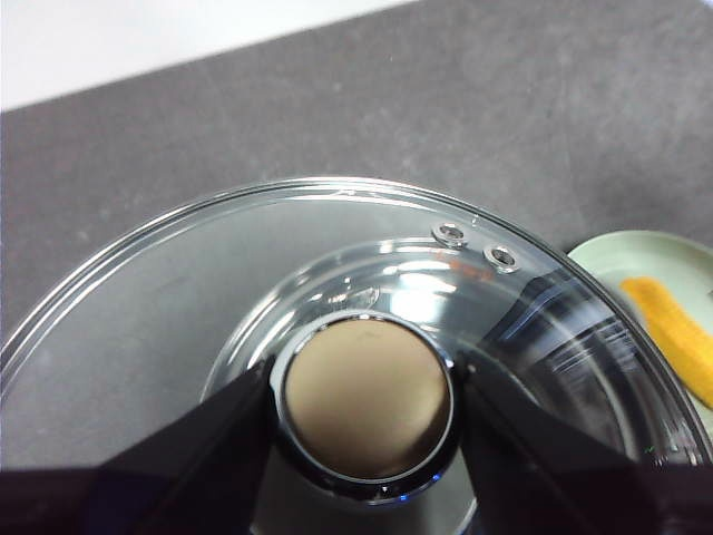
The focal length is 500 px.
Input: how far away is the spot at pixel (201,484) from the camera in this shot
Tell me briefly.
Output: Depth: 8.0 cm.
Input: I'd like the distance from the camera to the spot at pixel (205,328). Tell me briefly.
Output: Approximately 17.4 cm.
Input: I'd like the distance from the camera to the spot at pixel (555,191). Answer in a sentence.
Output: It's 53.2 cm away.
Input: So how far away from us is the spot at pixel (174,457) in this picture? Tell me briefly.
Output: 8.2 cm, roughly.
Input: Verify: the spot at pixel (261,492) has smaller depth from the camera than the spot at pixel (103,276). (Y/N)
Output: Y
